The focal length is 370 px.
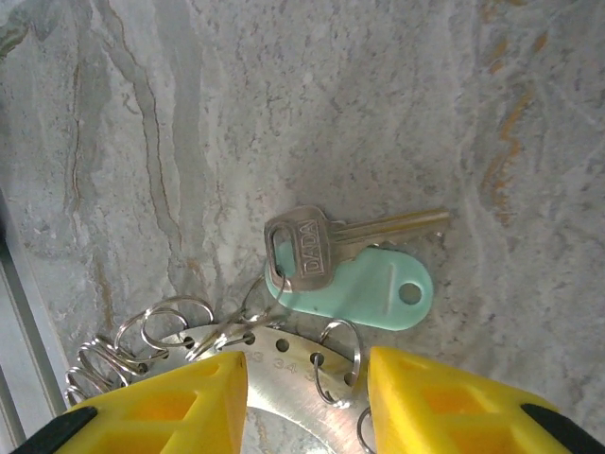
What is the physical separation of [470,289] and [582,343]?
0.03m

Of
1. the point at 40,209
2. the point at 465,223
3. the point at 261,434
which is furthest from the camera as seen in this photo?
the point at 40,209

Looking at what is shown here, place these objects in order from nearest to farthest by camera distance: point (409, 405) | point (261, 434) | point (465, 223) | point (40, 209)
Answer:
1. point (409, 405)
2. point (465, 223)
3. point (261, 434)
4. point (40, 209)

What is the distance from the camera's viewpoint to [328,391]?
0.11 m

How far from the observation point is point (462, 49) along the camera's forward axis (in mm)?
95

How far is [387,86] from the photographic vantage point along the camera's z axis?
0.10 metres

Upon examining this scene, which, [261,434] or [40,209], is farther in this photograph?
[40,209]

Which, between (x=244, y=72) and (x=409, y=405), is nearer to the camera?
(x=409, y=405)

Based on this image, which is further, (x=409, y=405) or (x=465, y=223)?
(x=465, y=223)

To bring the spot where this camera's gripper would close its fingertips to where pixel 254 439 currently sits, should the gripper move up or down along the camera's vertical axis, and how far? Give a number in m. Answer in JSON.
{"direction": "down", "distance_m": 0.035}

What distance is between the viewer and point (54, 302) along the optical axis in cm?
14.8

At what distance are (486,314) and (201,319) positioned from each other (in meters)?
0.09

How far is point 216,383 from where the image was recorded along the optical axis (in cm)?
7.3

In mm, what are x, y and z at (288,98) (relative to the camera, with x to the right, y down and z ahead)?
(-5, -39, 111)

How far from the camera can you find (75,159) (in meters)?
0.14

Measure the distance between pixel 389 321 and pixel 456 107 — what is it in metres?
0.06

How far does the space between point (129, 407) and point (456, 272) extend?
8.2 cm

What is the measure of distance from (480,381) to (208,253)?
0.09 meters

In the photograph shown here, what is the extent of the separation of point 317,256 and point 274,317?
24mm

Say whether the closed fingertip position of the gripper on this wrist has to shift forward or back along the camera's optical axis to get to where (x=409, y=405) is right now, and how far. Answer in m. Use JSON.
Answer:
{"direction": "back", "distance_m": 0.029}

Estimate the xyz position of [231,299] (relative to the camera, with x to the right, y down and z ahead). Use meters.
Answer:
(-0.024, 0.024, 0.122)

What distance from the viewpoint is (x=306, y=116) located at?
0.11m

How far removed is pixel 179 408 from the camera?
7.3 centimetres

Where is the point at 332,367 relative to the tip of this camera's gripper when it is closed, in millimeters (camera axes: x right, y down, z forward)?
(8, 7, 18)

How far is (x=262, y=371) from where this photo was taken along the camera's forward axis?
0.12 metres

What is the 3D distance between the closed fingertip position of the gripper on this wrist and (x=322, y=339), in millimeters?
20

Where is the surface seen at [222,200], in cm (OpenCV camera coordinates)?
(-2.6, -0.9, 12.0)
